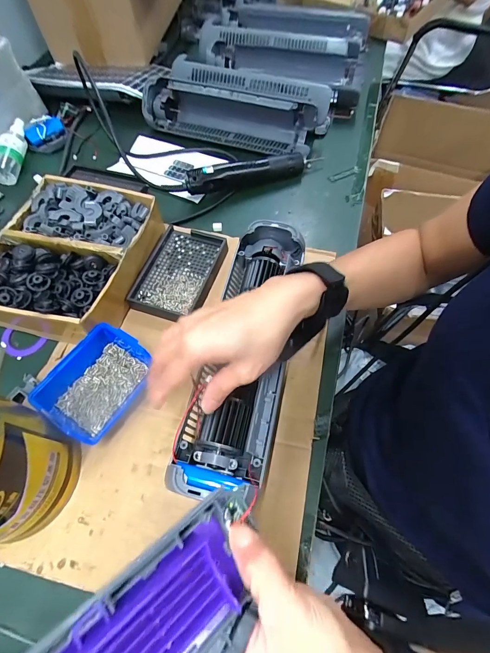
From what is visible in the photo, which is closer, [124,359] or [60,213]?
[124,359]

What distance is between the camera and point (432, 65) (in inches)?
50.44

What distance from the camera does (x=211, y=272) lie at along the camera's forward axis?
44.2cm

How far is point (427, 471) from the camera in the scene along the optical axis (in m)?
0.277

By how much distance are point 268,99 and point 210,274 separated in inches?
13.05

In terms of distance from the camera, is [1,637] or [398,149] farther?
[398,149]

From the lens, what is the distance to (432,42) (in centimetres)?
124.4

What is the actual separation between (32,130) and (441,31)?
1501 millimetres

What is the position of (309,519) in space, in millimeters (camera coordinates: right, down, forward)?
(62, 187, 314)

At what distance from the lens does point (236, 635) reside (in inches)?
7.33

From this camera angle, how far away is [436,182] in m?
0.911

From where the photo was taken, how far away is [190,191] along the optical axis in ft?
1.650

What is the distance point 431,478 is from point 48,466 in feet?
1.092

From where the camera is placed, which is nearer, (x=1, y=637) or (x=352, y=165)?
(x=1, y=637)

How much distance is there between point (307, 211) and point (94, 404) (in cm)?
40.6

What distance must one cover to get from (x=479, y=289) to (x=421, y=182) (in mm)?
822

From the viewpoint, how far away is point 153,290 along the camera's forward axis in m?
0.426

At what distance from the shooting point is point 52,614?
28.9 cm

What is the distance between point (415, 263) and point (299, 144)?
0.392 m

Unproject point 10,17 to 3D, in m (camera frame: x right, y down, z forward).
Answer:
(-0.496, -0.654, 0.687)

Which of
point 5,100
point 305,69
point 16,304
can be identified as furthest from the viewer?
point 305,69

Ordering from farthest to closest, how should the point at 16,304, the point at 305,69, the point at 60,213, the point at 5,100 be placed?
the point at 305,69, the point at 5,100, the point at 60,213, the point at 16,304

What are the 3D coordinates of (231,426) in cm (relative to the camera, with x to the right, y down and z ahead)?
(-1.3, 9.6, 31.1)
